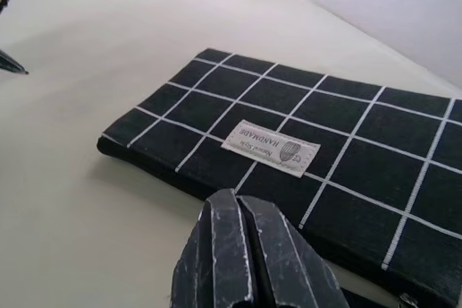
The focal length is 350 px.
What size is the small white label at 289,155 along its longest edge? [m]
My estimate is 0.052 m.

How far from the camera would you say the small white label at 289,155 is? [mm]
Somewhere near 199 mm.

